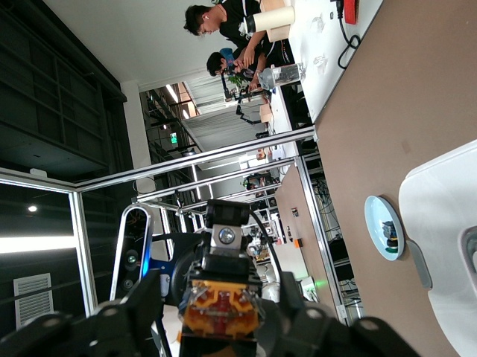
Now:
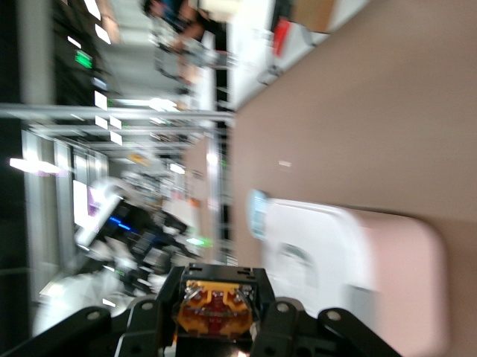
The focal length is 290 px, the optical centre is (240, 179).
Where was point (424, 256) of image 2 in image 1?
out of view
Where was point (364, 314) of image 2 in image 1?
out of view
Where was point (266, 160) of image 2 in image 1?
[371, 153]
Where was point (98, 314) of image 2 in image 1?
on the gripper
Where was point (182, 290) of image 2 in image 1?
on the gripper
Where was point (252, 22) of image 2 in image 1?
[310, 16]
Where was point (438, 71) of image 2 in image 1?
out of view
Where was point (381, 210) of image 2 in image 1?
out of view
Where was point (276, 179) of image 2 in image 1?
[394, 170]
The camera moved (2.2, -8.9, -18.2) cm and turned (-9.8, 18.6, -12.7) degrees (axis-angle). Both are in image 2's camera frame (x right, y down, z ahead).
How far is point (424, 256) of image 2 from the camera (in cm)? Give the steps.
Match in image 1: out of view, so can't triangulate
Depth: about 38.2 cm
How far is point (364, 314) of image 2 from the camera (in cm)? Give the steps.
Match in image 1: out of view, so can't triangulate
Depth: about 33.5 cm
